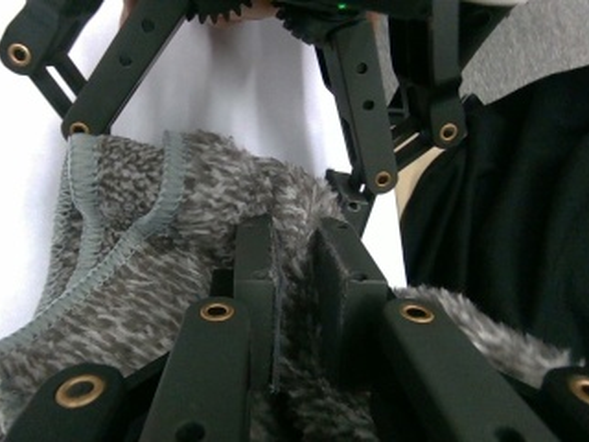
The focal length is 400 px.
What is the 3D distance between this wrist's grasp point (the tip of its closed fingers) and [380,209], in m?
0.074

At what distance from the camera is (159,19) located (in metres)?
0.101

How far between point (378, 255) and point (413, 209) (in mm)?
142

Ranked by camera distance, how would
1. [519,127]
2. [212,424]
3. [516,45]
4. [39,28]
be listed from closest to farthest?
1. [212,424]
2. [39,28]
3. [519,127]
4. [516,45]

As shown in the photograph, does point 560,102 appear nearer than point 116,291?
No

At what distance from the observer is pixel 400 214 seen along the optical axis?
0.997 ft

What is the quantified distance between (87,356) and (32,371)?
0.042 feet

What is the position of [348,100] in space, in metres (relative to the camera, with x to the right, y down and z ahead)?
(0.015, -0.034, 0.115)

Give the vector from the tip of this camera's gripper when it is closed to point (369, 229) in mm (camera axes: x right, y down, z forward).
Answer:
(32, -3, 59)

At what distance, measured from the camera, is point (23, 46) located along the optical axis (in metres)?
0.096

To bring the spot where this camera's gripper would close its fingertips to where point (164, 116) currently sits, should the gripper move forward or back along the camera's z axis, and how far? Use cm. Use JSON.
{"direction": "forward", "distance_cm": 4.7}

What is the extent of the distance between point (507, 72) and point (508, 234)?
106.2 centimetres

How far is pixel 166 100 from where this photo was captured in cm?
16.2

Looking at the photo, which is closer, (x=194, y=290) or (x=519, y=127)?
(x=194, y=290)

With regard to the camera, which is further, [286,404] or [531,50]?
[531,50]

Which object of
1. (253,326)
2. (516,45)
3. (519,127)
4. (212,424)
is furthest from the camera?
(516,45)

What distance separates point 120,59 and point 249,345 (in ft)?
0.282

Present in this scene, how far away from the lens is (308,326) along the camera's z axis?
86 millimetres

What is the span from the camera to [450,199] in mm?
291

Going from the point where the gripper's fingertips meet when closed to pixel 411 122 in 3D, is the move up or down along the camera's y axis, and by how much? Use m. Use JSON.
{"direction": "up", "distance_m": 0.037}

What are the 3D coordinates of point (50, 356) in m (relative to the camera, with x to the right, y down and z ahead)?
(-0.053, 0.030, 0.082)

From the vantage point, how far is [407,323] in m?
0.068

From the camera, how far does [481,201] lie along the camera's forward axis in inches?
11.11

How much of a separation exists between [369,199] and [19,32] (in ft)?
0.364

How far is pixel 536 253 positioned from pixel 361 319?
0.706ft

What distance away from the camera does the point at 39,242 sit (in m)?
0.135

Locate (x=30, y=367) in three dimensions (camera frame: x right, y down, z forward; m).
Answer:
(-0.057, 0.032, 0.081)
